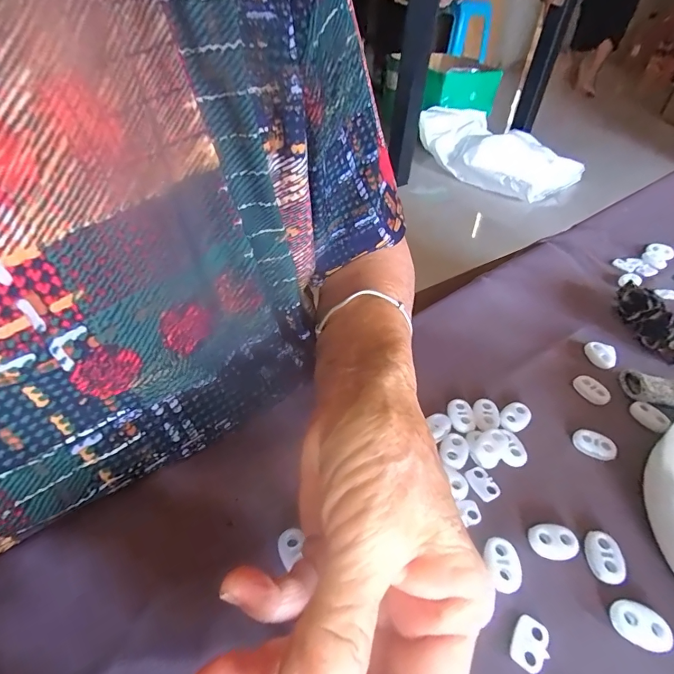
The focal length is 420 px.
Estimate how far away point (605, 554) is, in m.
0.193
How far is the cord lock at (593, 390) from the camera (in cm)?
27.1
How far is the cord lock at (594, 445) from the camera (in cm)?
24.1
